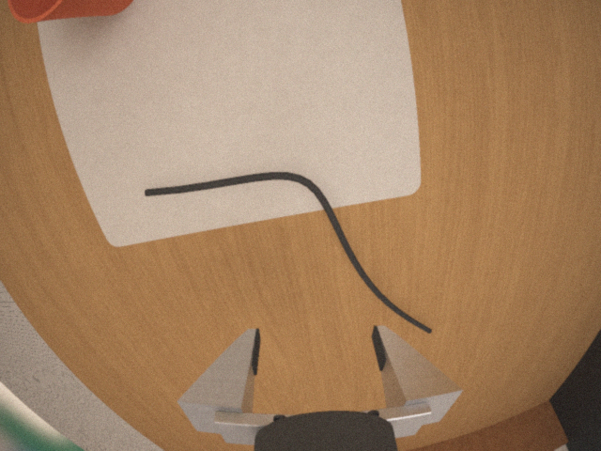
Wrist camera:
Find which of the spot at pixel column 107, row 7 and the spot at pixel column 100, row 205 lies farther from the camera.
spot at pixel column 100, row 205

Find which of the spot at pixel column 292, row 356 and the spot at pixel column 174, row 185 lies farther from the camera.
spot at pixel column 292, row 356

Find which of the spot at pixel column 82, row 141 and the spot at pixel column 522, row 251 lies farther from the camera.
spot at pixel column 522, row 251

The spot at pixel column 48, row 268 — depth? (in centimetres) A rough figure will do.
29

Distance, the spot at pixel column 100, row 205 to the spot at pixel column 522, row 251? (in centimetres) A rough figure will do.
47

